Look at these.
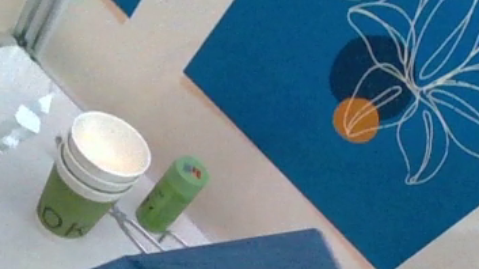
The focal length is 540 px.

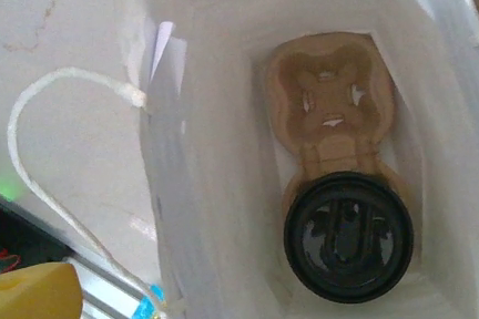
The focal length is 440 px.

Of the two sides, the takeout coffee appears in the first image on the left.
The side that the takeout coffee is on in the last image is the right.
